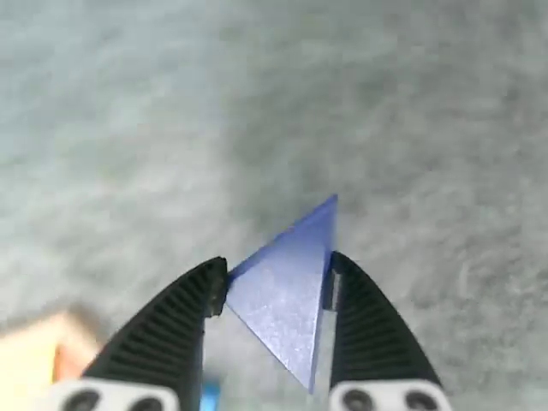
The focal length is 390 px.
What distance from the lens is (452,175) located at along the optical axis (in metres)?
0.132

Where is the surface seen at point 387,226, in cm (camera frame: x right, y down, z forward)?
(4.3, 0.9, 14.3)

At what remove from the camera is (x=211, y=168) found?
0.137 meters

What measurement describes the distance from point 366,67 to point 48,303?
160 millimetres

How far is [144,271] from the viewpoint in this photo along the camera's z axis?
0.159 meters

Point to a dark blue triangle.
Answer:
(287, 292)

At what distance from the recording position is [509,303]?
15.4 cm

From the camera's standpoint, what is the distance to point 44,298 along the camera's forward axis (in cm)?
16.9

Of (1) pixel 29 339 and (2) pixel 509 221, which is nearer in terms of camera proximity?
(2) pixel 509 221

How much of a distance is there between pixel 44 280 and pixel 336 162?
0.430ft

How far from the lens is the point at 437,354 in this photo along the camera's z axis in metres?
0.169

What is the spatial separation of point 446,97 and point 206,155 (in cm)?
7.9

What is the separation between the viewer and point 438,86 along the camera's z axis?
12.0 centimetres

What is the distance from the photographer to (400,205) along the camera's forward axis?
5.45 inches

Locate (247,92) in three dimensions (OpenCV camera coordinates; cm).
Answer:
(-0.7, -3.5, 12.4)

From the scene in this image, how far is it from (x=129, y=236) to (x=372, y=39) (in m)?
0.111

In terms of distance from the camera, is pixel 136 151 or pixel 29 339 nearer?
pixel 136 151
